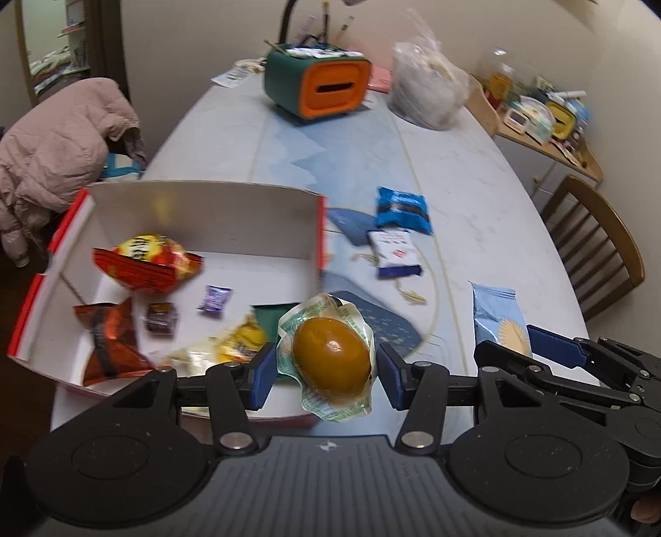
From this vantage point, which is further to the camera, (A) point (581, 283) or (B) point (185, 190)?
(A) point (581, 283)

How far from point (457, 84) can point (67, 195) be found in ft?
3.47

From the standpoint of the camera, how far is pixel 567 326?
400 millimetres

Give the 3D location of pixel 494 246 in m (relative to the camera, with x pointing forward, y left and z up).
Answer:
(0.469, -0.285, 0.049)

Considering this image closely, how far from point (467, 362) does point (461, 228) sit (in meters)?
0.23

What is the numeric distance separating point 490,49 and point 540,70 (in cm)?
25.7

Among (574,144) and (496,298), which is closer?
(496,298)

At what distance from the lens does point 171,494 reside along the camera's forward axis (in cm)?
4.0

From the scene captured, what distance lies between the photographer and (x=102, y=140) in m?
0.66

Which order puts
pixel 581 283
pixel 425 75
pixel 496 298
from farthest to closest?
pixel 581 283
pixel 425 75
pixel 496 298

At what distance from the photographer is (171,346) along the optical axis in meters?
0.29

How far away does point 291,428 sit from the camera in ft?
0.87

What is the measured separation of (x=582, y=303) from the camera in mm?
830

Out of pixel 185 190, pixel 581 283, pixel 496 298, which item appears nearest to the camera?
pixel 496 298

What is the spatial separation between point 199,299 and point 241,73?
69.9cm

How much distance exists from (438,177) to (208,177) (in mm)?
418

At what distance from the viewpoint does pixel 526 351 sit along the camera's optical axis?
0.17 meters

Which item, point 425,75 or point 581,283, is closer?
point 425,75

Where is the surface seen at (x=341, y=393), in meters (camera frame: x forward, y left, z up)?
(0.137, -0.007, -0.055)

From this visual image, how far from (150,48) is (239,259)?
103.2 cm

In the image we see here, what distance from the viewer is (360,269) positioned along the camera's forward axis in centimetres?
39.5

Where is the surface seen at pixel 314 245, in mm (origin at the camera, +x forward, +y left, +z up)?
(331, 13, 32)

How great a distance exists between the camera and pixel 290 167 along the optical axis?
19.36 inches
